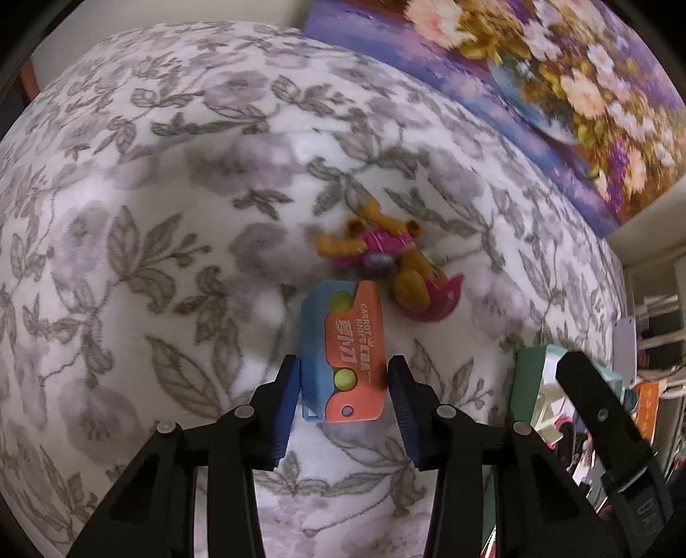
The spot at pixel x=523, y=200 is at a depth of 22.9 centimetres.
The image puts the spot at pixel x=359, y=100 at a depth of 19.7 centimetres.
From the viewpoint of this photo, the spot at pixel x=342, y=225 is 16.1 centimetres away.
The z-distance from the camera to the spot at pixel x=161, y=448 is 5.3 centimetres.
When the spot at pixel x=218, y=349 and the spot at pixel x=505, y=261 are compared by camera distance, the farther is the spot at pixel x=505, y=261.
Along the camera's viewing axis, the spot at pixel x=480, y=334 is 17.1 centimetres out.
